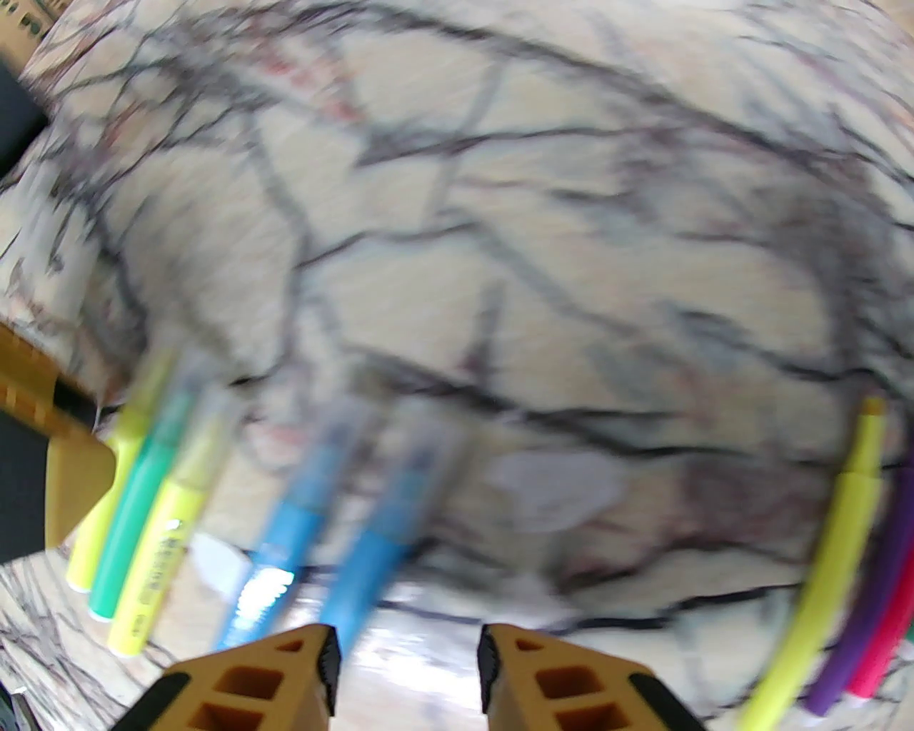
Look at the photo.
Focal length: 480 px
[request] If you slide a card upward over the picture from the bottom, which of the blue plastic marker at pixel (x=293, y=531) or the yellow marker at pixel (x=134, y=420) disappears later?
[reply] the yellow marker
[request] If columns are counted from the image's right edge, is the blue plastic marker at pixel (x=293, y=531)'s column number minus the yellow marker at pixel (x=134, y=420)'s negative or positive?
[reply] negative
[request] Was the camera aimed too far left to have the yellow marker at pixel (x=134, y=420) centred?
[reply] no
